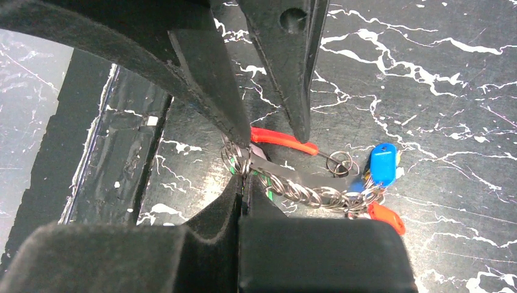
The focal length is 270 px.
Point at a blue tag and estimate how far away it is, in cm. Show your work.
Position in the image: (383, 163)
Endpoints: (382, 185), (384, 143)
Apparent size = sqrt((384 - 382)**2 + (185 - 143)**2) = 42 px
Physical size ~ 4.0 cm
Depth = focal length * physical size / apparent size = 270 * 4.0 / 42 = 25.7 cm
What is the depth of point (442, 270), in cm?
23.3
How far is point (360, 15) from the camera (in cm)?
27.6
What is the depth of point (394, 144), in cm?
25.3
